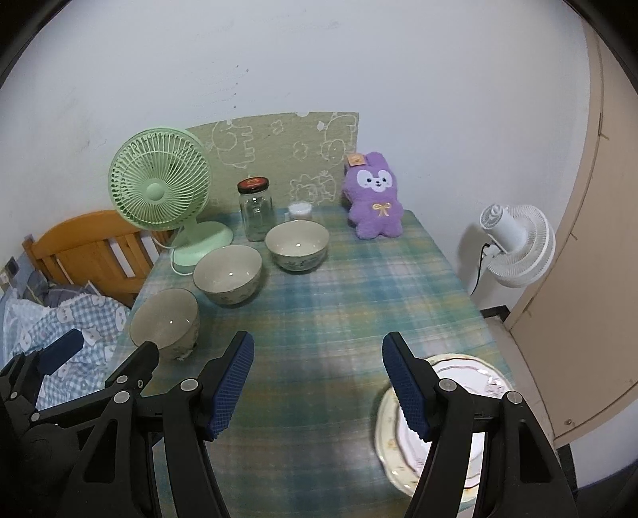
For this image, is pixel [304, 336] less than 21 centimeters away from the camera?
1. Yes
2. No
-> 2.
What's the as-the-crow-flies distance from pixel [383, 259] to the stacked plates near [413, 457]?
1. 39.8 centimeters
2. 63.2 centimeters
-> 1.
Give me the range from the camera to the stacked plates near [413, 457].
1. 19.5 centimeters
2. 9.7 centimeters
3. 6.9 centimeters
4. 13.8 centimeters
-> 1.
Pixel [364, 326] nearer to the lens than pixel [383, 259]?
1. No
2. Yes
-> 2.
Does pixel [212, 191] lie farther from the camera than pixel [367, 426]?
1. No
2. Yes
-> 2.
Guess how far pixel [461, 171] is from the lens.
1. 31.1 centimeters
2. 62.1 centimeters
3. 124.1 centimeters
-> 2.
